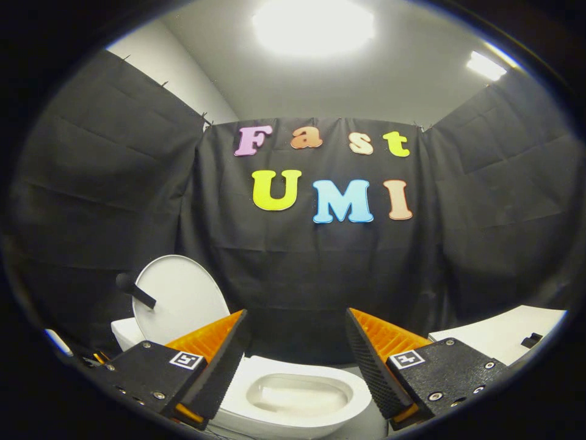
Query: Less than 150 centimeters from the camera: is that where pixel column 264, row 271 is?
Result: yes
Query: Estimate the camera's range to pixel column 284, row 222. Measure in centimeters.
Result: approximately 116.7 centimeters
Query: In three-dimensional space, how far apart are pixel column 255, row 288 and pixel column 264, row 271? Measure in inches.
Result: approximately 5.0 inches
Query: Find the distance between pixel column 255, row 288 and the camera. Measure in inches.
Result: approximately 42.9 inches
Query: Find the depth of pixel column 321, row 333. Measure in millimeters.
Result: approximately 1030 millimeters
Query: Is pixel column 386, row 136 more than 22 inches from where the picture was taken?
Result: yes
